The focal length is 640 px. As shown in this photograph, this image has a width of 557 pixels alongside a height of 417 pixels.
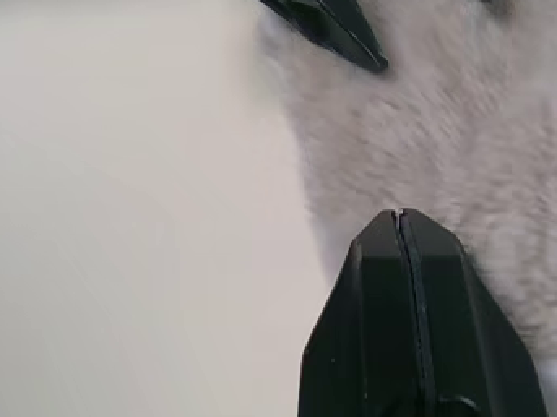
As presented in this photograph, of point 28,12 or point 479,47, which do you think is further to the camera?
point 28,12

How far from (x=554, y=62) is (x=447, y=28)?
0.089ft

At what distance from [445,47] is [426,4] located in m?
0.02

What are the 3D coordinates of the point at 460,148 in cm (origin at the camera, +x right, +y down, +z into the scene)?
(3.9, -1.3, 13.3)

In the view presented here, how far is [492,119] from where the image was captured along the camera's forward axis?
0.437 ft

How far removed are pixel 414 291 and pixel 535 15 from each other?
8.4cm

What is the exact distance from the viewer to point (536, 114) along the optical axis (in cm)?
13.0

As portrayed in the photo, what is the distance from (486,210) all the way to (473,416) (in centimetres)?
5.6

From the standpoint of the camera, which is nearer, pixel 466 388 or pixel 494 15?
pixel 466 388

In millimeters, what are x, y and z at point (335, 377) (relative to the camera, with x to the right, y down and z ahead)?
(8, 23, 88)

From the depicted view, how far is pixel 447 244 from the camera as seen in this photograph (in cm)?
10.5

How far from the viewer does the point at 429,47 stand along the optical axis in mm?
148

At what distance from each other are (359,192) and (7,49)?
18.8 centimetres

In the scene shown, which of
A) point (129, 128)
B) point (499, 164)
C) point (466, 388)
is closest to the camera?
point (466, 388)

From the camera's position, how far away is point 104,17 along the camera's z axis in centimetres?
25.9

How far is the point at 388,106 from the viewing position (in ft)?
0.47

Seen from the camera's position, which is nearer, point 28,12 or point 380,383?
point 380,383

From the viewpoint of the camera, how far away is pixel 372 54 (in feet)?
0.49

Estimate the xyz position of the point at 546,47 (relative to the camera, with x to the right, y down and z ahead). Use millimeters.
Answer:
(60, -36, 138)

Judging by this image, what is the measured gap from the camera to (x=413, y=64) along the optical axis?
148 millimetres

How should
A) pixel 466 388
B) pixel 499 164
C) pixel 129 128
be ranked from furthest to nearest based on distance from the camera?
pixel 129 128 → pixel 499 164 → pixel 466 388

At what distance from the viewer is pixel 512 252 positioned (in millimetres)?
118

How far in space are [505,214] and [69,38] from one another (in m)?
0.20
